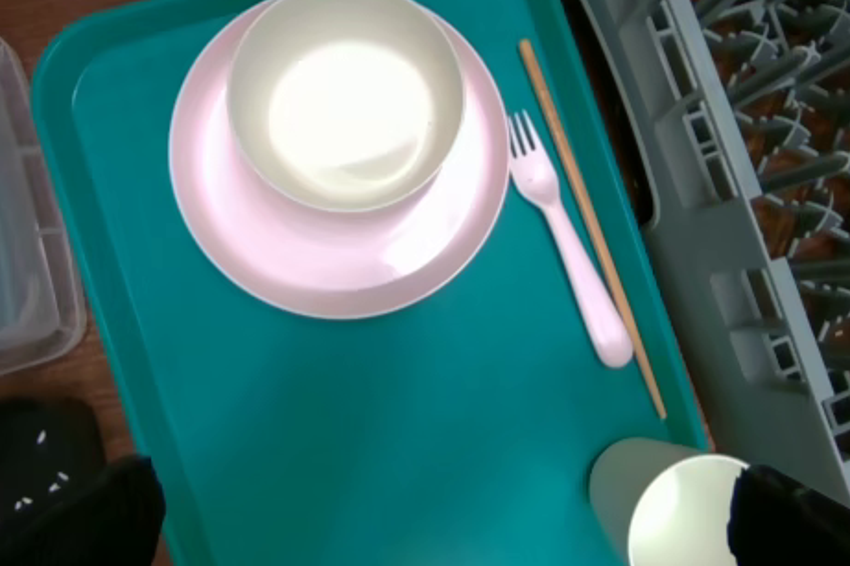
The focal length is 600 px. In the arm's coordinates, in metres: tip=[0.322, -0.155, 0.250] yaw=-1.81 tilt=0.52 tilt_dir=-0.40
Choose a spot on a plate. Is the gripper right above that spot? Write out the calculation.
Plate: pixel (329, 264)
Where the gripper would land: (403, 361)
Error right in the picture ≈ -0.043 m
Error up in the picture ≈ 0.055 m
Picture right, in the arm's axes = (cos(yaw), sin(yaw)) = (cos(-1.81), sin(-1.81)) = (-0.237, -0.972)
Picture up, in the arm's axes = (-sin(yaw), cos(yaw)) = (0.972, -0.237)
Move = error right · picture right + error up · picture up = -0.043 · (-0.237, -0.972) + 0.055 · (0.972, -0.237) = (0.064, 0.029) m
New position = tip + move = (0.322, -0.155) + (0.064, 0.029) = (0.386, -0.126) m
Length of the move = √(0.064² + 0.029²) = 0.070 m
Lined up (within 0.02 m)? 0.070 ≥ 0.02, so no
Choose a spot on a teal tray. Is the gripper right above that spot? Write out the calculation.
Teal tray: pixel (375, 447)
Where the gripper would land: (403, 361)
Error right in the picture ≈ -0.016 m
Error up in the picture ≈ -0.049 m
Picture right, in the arm's axes = (cos(yaw), sin(yaw)) = (cos(-1.81), sin(-1.81)) = (-0.237, -0.972)
Picture up, in the arm's axes = (-sin(yaw), cos(yaw)) = (0.972, -0.237)
Move = error right · picture right + error up · picture up = -0.016 · (-0.237, -0.972) + (-0.049) · (0.972, -0.237) = (-0.044, 0.027) m
New position = tip + move = (0.322, -0.155) + (-0.044, 0.027) = (0.278, -0.128) m
Length of the move = √((-0.044)² + 0.027²) = 0.052 m
Lined up (within 0.02 m)? 0.052 ≥ 0.02, so no
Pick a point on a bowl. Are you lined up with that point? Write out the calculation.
Bowl: pixel (345, 72)
Where the gripper would land: (403, 361)
Error right in the picture ≈ -0.036 m
Error up in the picture ≈ 0.165 m
Picture right, in the arm's axes = (cos(yaw), sin(yaw)) = (cos(-1.81), sin(-1.81)) = (-0.237, -0.972)
Picture up, in the arm's axes = (-sin(yaw), cos(yaw)) = (0.972, -0.237)
Move = error right · picture right + error up · picture up = -0.036 · (-0.237, -0.972) + 0.165 · (0.972, -0.237) = (0.169, -0.004) m
New position = tip + move = (0.322, -0.155) + (0.169, -0.004) = (0.491, -0.159) m
Length of the move = √(0.169² + (-0.004)²) = 0.169 m
Lined up (within 0.02 m)? 0.169 ≥ 0.02, so no
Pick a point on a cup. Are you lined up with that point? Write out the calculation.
Cup: pixel (661, 485)
Where the gripper would land: (403, 361)
Error right in the picture ≈ 0.115 m
Error up in the picture ≈ -0.050 m
Picture right, in the arm's axes = (cos(yaw), sin(yaw)) = (cos(-1.81), sin(-1.81)) = (-0.237, -0.972)
Picture up, in the arm's axes = (-sin(yaw), cos(yaw)) = (0.972, -0.237)
Move = error right · picture right + error up · picture up = 0.115 · (-0.237, -0.972) + (-0.050) · (0.972, -0.237) = (-0.076, -0.100) m
New position = tip + move = (0.322, -0.155) + (-0.076, -0.100) = (0.246, -0.255) m
Length of the move = √((-0.076)² + (-0.100)²) = 0.126 m
Lined up (within 0.02 m)? 0.126 ≥ 0.02, so no
